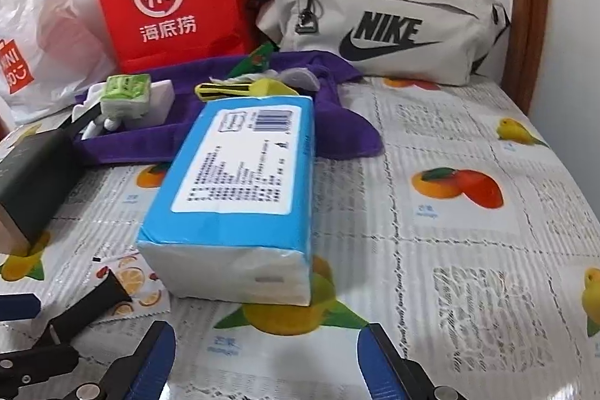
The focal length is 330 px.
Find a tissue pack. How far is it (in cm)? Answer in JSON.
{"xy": [224, 232], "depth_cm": 15.9}
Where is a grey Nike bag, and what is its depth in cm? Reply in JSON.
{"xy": [397, 21], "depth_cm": 33.9}
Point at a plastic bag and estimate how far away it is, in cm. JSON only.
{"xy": [45, 58], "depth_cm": 37.8}
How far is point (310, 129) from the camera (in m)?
0.22
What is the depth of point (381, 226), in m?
0.22
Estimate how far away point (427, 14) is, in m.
0.33
